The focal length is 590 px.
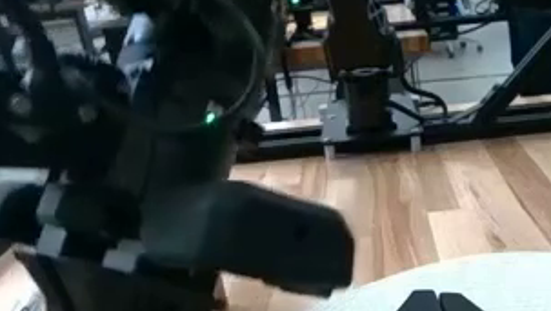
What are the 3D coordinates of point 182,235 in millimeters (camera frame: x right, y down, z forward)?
(-25, 23, 174)

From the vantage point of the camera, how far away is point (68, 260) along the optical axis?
223mm

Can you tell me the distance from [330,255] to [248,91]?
0.299ft

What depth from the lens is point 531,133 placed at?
70.2 centimetres

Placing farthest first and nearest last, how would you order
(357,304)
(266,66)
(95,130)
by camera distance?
(357,304) → (266,66) → (95,130)

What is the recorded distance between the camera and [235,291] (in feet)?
1.525

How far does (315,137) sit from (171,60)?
21.25 inches

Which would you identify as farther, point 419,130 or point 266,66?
point 419,130

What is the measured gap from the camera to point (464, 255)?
0.448 meters

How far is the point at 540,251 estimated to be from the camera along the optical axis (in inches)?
16.95

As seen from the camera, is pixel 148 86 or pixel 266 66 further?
pixel 266 66

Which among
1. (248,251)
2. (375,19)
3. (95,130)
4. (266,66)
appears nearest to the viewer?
(248,251)

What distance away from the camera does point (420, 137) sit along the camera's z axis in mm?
717

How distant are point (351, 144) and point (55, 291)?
20.66 inches

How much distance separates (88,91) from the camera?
0.714 feet

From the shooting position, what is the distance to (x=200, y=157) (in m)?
0.239

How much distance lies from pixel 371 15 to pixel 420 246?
0.293 meters

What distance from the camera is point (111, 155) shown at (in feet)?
0.734

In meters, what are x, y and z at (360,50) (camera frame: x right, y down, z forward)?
(0.098, -0.118, 0.673)

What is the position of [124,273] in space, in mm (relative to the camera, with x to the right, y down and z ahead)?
(-51, 42, 216)

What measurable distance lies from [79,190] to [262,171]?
50.2 centimetres

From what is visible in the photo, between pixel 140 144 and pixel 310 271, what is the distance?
0.269 feet

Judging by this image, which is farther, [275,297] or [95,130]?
[275,297]
